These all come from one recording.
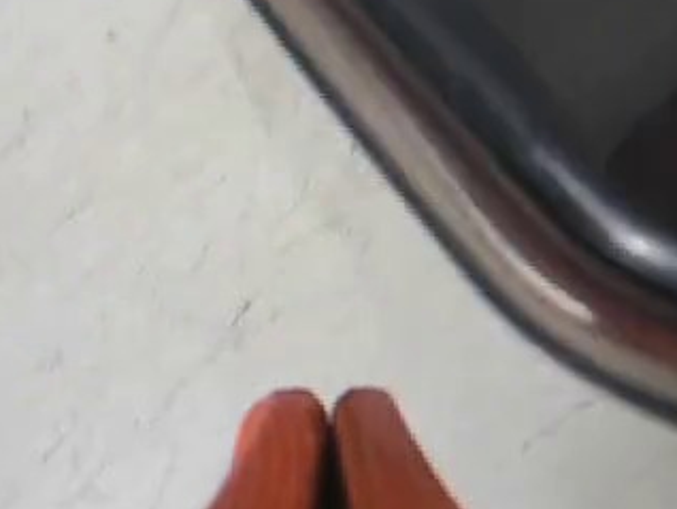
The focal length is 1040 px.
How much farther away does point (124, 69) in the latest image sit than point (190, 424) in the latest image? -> ~0.031 metres
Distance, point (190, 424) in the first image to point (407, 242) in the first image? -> ~0.055 metres
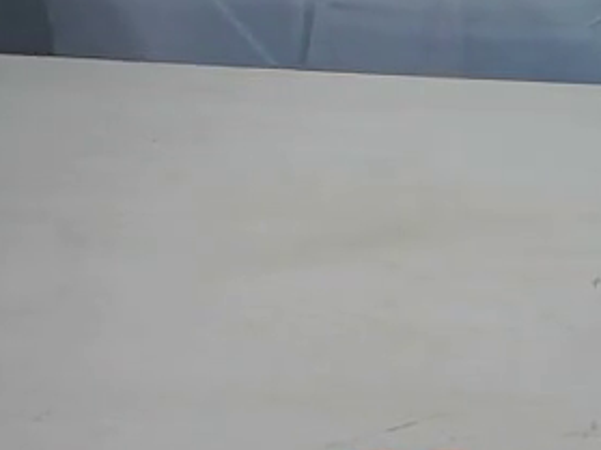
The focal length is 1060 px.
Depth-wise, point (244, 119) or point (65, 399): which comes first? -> point (65, 399)
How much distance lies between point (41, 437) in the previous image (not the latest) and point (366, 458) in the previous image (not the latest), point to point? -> ~0.137 metres
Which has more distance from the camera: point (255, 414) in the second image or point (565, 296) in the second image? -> point (565, 296) in the second image
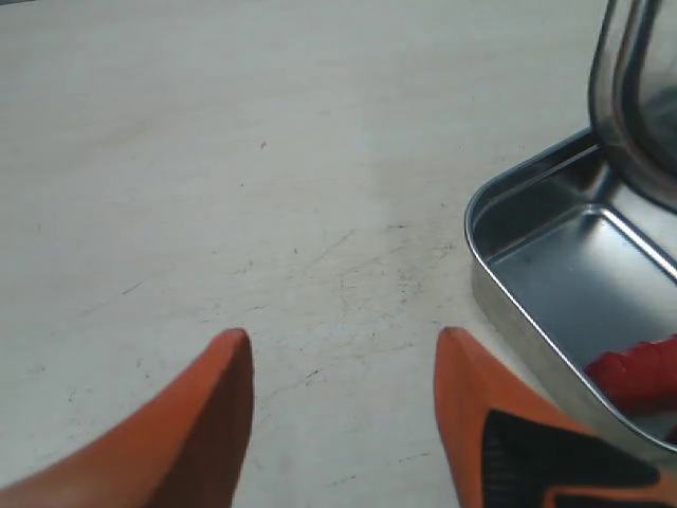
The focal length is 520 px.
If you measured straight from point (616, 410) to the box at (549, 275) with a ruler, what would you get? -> ~0.114 metres
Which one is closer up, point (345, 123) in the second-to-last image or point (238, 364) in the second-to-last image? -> point (238, 364) in the second-to-last image
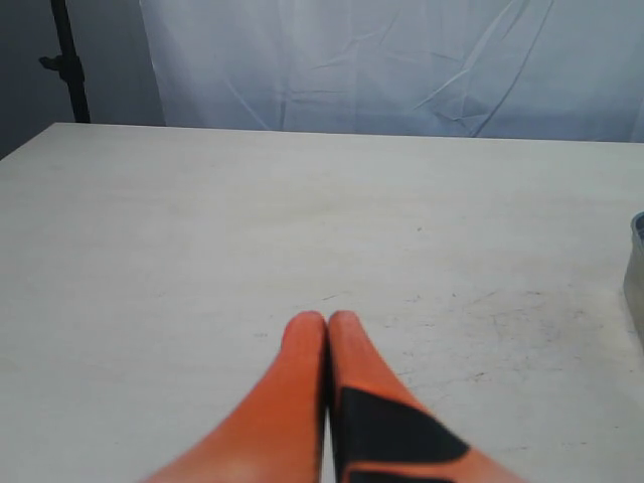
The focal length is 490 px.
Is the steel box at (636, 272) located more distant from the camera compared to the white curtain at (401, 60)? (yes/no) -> no
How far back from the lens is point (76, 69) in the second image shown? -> ~0.705 metres
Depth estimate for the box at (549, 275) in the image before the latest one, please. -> ~0.304 metres
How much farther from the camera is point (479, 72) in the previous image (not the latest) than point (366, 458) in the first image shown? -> 0.318 metres
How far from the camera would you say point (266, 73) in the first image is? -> ~0.215 metres
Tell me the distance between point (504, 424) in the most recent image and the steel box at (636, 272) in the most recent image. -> ~0.165 metres
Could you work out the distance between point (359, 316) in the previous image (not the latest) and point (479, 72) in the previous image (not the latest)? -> ~0.234 metres
